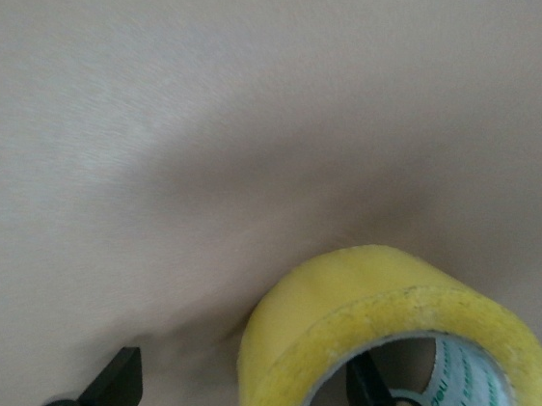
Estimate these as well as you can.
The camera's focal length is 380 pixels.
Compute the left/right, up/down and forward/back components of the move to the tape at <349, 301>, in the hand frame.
3.6 cm to the right / 4.0 cm up / 4.5 cm back

